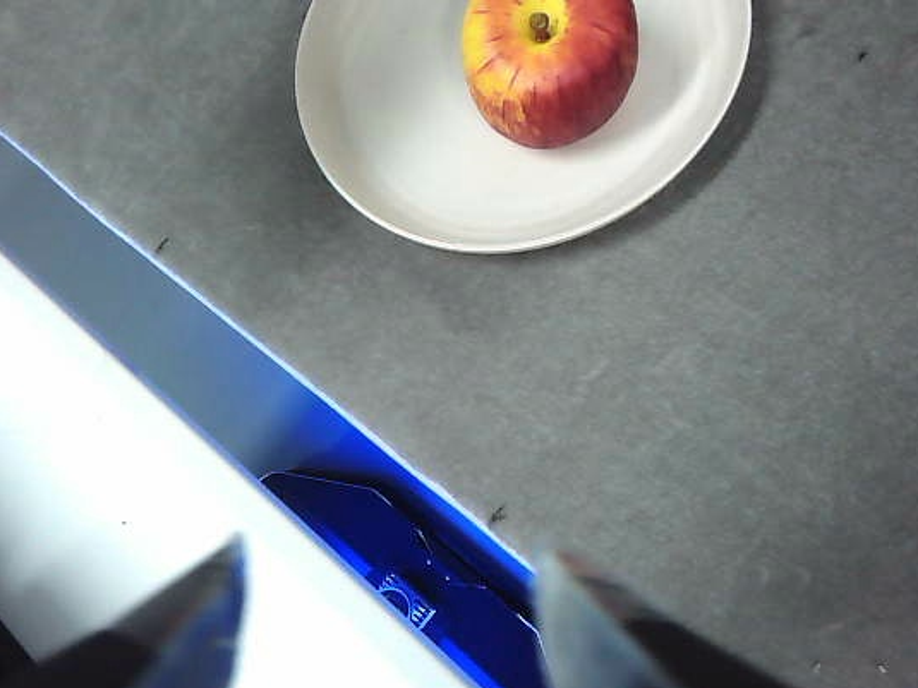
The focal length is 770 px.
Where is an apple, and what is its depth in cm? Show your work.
Pixel: (549, 64)
Edges: (465, 73), (634, 73)
Size in the image = 634 - 465 = 169 px
Actual size ~ 6.6 cm
Distance = focal length * actual size / size in the image = 770 * 6.6 / 169 = 30.1 cm
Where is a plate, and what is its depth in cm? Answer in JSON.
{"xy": [398, 136], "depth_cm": 37.3}
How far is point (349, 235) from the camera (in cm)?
36.9
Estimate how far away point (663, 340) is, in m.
0.320
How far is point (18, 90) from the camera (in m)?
0.442
